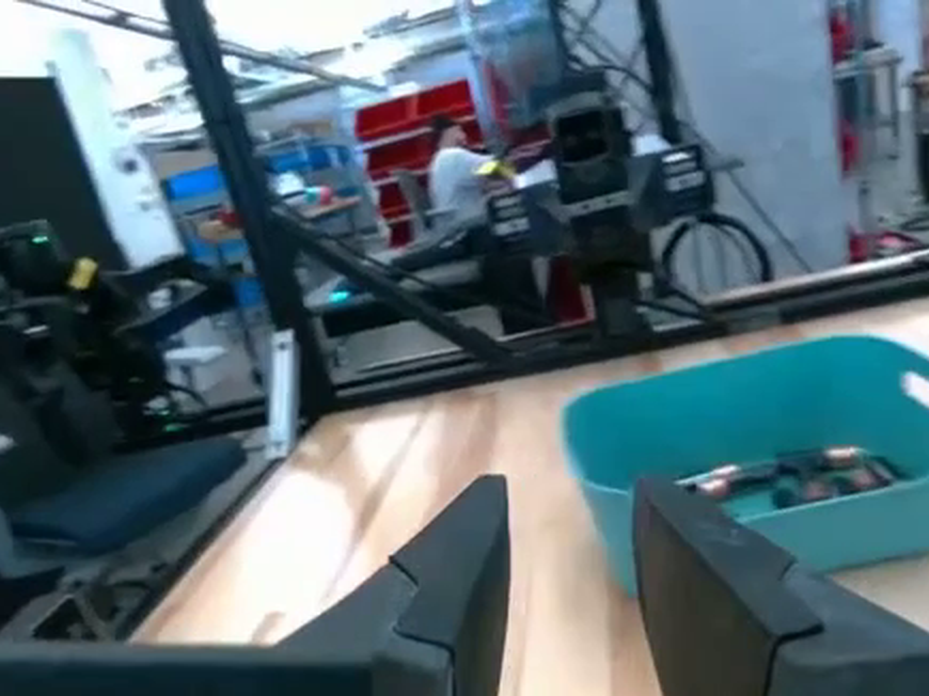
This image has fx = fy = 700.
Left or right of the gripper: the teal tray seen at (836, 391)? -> Hmm, right.
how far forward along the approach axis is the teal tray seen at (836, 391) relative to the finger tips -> The teal tray seen at (836, 391): 320 mm.
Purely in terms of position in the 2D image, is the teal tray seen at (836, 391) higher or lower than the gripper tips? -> The teal tray seen at (836, 391) is higher in the 2D image.
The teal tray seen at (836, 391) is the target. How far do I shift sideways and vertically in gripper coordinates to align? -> Move the gripper 201 mm right and 98 mm down.
